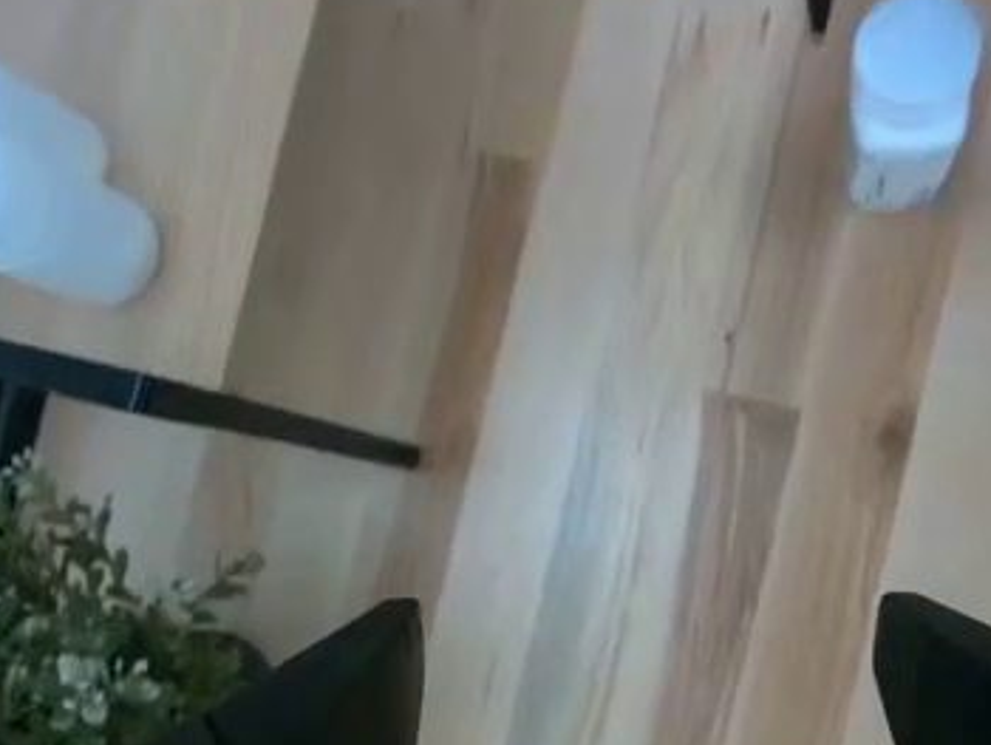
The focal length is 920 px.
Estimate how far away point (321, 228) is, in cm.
42.0
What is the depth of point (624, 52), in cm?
39.4
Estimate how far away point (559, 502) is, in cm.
38.6
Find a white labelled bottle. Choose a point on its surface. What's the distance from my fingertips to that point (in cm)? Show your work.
Where the fingertips would meet: pixel (649, 640), depth: about 11.0 cm
White labelled bottle: pixel (915, 49), depth: about 28.7 cm
Ahead = object depth - fingertip depth = 28.7 - 11.0 = 17.7 cm
Right of the fingertips: about 10.1 cm
Down from the fingertips: about -15.5 cm
Straight-line distance = sqrt(ahead^2 + right^2 + down^2) = sqrt(17.7^2 + 10.1^2 + (-15.5)^2) = 25.6 cm
